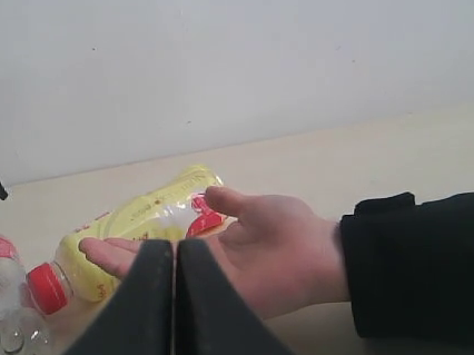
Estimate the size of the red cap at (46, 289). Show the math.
Real size ≈ 3.9 cm
Endpoints: (35, 267), (57, 311)
Apparent size = √((57 - 35)² + (311 - 267)²) = 49 px
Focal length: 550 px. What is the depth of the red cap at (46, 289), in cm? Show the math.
Distance from the camera = focal length × real size / apparent size = 550 × 3.9 / 49 = 43.8 cm
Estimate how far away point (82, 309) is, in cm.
46.7
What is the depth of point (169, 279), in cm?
9.8
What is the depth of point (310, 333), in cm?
38.2
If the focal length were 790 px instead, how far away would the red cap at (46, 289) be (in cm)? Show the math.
Distance from the camera = focal length × real size / apparent size = 790 × 3.9 / 49 = 62.9 cm
